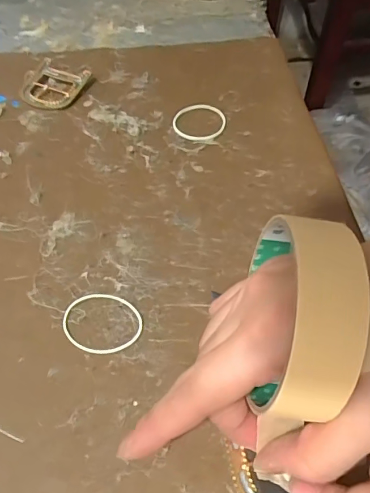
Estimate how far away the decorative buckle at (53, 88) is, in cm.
36.5
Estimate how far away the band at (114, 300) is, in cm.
24.7
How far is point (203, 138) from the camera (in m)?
0.337
